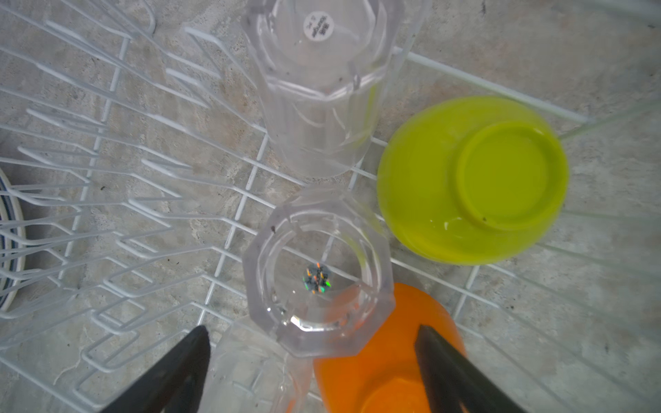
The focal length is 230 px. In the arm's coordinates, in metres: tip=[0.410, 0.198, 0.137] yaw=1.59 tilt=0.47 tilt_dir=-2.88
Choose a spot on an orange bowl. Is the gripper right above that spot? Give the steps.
Orange bowl: at (375, 375)
Where the gripper would land: (312, 329)
Gap right in the picture ≈ 0.033 m
Gap up in the picture ≈ -0.043 m
Picture right, in the arm's axes = (cos(yaw), sin(yaw)) = (cos(1.59), sin(1.59)) = (-0.019, 1.000)
Picture up, in the arm's axes = (-sin(yaw), cos(yaw)) = (-1.000, -0.019)
Move = gap right × picture right + gap up × picture up = 0.033 × (-0.019, 1.000) + (-0.043) × (-1.000, -0.019) = (0.042, 0.034) m
Goal = tip + move = (0.410, 0.198) + (0.042, 0.034) = (0.452, 0.232) m
Distance to move = √(0.042² + 0.034²) = 0.054 m
Lined up (within 0.02 m)? 0.054 ≥ 0.02, so no
